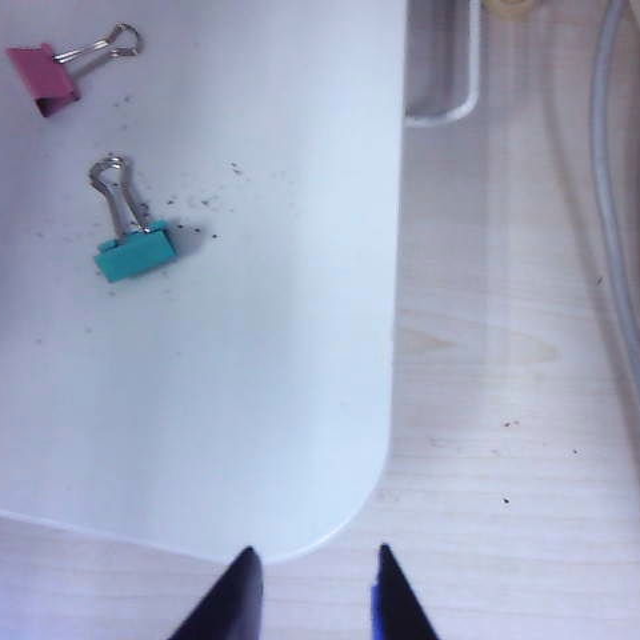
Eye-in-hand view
Relative to the gripper, which way, left or right in the camera view, is the pink clip at pixel x=50, y=86's sideways misalignment?
1) right
2) left
2
Calling sorted(objects, key=lambda o: o.y) on pixel coordinates with y pointing down, which is first, the teal clip at pixel x=139, y=250 or the pink clip at pixel x=50, y=86?
1) the pink clip
2) the teal clip
1
